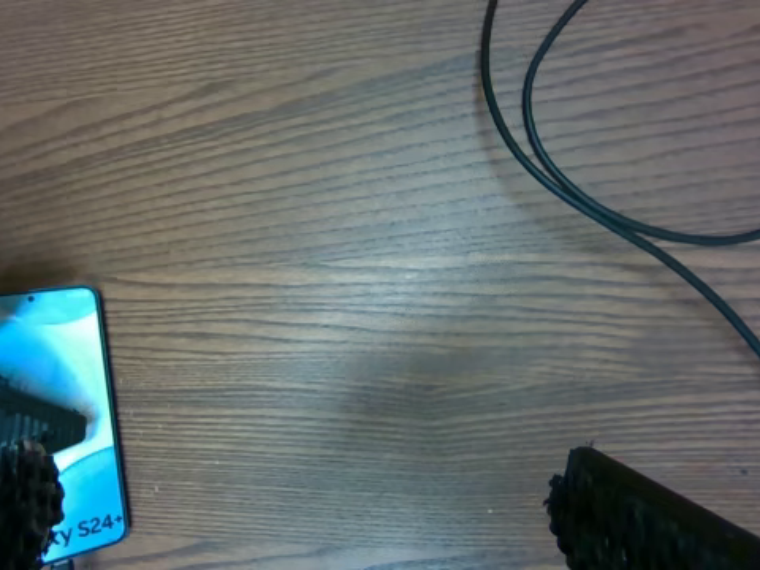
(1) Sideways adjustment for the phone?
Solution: Left 17.1 cm
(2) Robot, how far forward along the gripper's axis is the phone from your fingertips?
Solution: Around 19.4 cm
